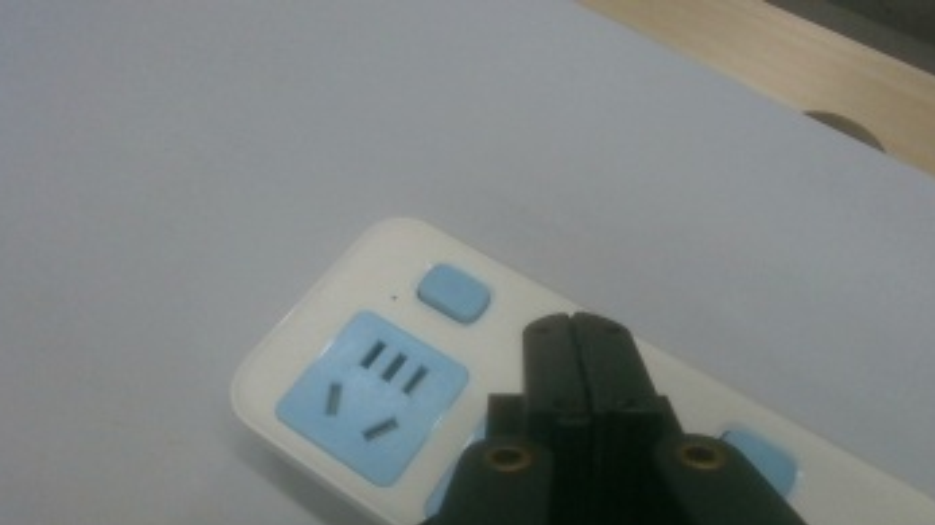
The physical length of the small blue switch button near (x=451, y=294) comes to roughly 19 millimeters.
